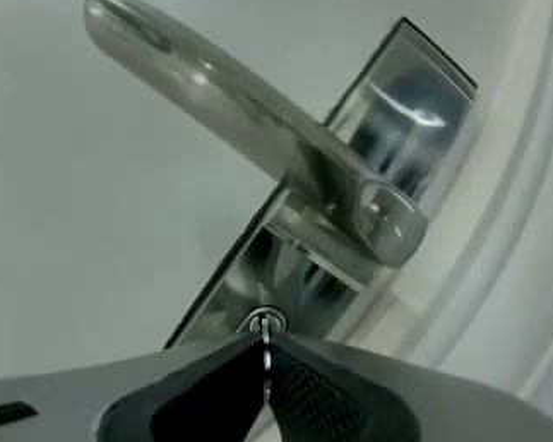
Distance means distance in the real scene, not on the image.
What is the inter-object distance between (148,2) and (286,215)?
15.6cm

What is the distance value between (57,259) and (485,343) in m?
0.25

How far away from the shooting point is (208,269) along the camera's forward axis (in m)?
0.14

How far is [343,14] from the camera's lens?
13.0 cm

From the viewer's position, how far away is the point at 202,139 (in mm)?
131

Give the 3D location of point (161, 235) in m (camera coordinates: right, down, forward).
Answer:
(-0.063, 0.008, 0.134)

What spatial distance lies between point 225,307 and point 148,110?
0.12 metres

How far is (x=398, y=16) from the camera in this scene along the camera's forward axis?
5.19 inches

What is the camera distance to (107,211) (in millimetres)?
130

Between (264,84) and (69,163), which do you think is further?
(69,163)

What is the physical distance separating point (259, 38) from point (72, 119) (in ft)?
0.40

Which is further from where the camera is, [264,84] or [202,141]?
[202,141]

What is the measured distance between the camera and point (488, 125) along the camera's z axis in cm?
13.6

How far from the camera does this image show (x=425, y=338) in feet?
0.39

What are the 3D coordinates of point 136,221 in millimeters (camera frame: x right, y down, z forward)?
(-78, 1, 132)

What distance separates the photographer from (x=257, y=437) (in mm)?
142

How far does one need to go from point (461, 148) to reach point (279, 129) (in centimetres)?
13.6

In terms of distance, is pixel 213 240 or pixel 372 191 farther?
pixel 213 240

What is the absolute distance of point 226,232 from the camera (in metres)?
0.14

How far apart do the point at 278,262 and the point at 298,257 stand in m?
0.01

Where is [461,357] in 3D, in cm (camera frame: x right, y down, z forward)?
(10.1, 7.5, 11.7)
